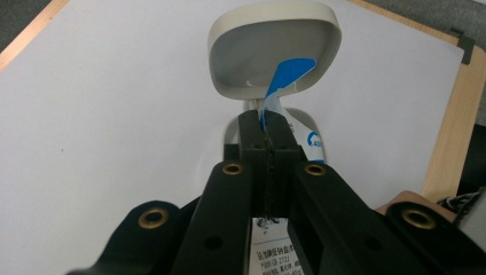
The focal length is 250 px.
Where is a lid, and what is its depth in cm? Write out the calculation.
Location: (268, 32)
Endpoints: (208, 55), (340, 42)
Apparent size = sqrt((340 - 208)^2 + (55 - 42)^2) = 133 px
Physical size ≈ 7.3 cm
Distance from the camera = focal length * physical size / apparent size = 250 * 7.3 / 133 = 13.7 cm
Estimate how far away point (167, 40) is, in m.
0.328
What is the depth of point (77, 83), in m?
0.307
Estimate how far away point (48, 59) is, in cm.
31.9
